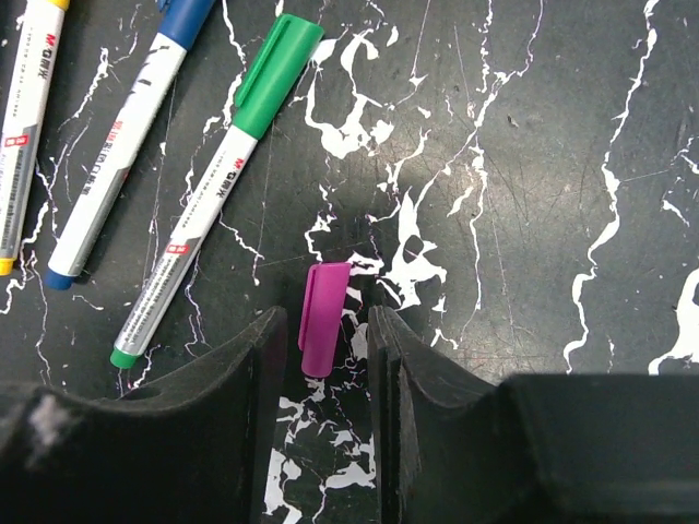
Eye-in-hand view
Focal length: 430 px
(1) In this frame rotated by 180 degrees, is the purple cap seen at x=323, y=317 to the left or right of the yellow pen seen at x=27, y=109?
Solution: Left.
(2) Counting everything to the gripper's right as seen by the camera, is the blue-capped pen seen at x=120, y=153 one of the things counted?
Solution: No.
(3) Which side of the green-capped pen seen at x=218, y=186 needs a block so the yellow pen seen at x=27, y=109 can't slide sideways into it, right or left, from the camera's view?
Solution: Left.
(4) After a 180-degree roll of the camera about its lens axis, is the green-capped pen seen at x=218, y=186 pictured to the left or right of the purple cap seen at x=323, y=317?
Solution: Right.
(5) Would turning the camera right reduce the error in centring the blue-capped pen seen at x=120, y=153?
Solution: No.
